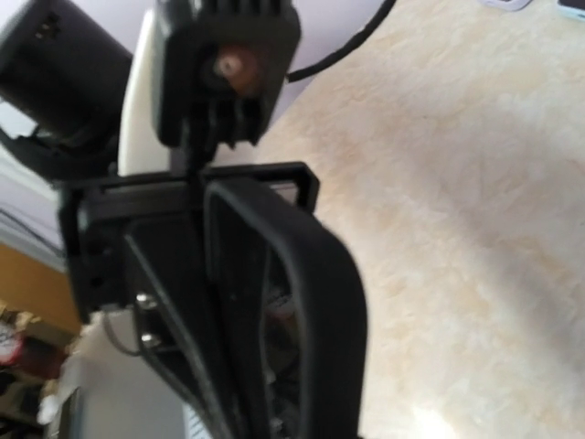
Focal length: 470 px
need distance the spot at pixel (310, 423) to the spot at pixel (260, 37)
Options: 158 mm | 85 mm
85 mm
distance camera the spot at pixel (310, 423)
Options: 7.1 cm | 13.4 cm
7.1 cm
